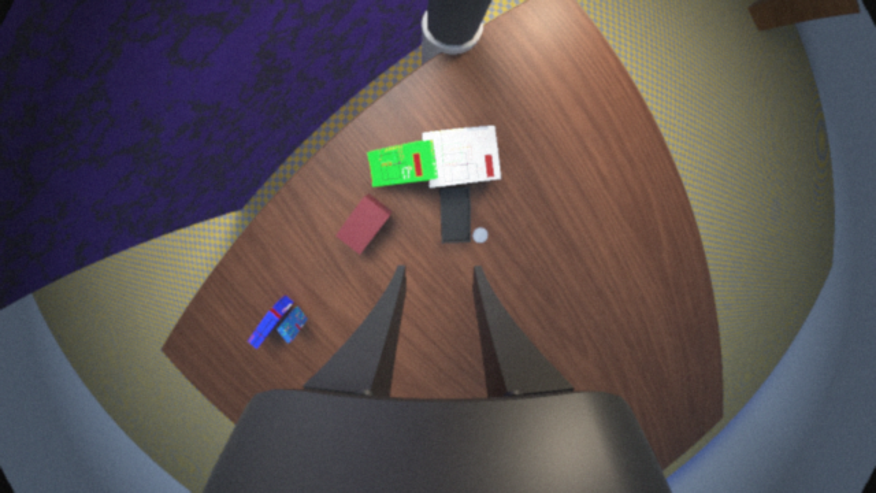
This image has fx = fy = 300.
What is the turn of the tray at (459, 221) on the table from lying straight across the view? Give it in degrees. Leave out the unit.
88
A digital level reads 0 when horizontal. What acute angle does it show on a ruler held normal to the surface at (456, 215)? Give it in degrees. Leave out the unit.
90
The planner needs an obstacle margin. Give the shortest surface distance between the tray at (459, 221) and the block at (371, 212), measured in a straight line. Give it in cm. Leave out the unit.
7.2
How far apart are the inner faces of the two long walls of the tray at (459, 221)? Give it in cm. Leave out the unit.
3.9
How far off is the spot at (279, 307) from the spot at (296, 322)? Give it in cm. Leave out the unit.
3.7
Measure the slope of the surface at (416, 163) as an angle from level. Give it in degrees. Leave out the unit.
31
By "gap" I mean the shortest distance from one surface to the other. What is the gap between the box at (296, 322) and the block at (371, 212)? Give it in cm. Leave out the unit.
16.3
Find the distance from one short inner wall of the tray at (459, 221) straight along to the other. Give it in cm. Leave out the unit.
7.8
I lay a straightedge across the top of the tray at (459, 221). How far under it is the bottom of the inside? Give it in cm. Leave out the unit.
0.8
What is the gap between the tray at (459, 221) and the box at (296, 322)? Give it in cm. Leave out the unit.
27.1
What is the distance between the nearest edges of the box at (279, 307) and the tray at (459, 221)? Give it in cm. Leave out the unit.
27.7
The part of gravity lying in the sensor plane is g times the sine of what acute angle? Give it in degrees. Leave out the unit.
15
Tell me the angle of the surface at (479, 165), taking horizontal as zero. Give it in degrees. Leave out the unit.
0
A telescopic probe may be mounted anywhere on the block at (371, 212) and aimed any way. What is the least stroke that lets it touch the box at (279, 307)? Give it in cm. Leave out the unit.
16.2
